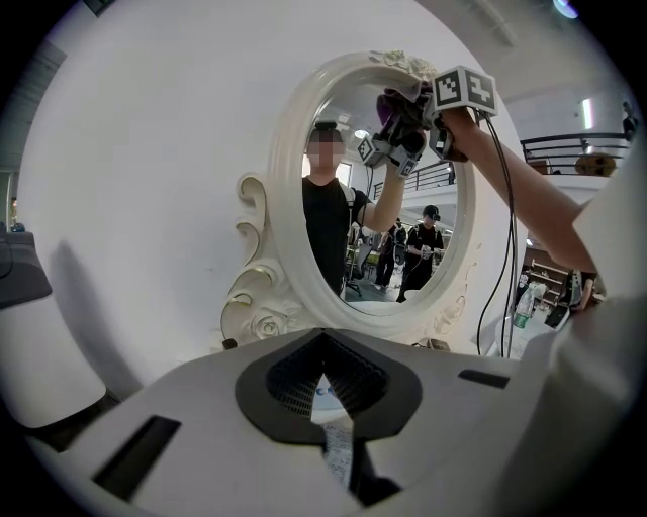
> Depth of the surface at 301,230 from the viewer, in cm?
about 21.0 centimetres
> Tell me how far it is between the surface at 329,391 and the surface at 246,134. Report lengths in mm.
about 422 millimetres
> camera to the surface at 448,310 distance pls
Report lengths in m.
about 0.354 metres
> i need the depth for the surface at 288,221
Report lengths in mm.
about 202 millimetres
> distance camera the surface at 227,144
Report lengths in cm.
about 17.0 centimetres
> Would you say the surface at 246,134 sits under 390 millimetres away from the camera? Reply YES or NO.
YES
